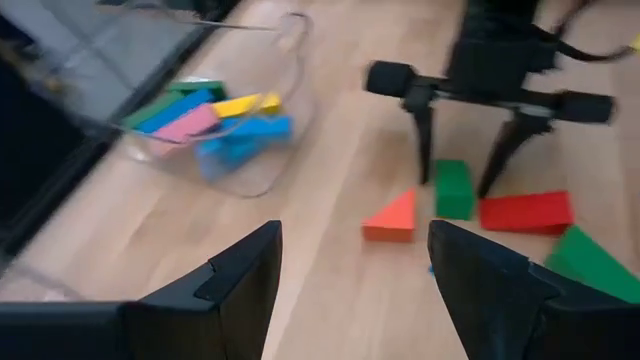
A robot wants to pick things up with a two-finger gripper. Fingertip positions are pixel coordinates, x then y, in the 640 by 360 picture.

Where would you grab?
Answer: [[361, 206], [436, 246]]

